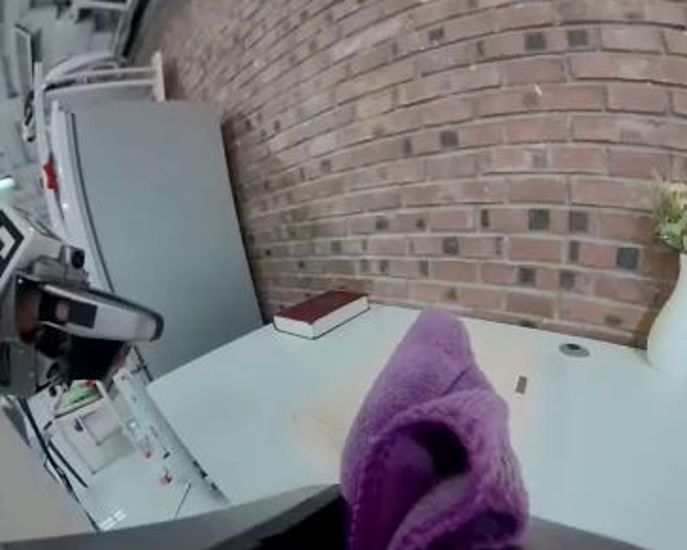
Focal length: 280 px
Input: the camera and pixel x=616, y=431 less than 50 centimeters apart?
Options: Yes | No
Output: Yes
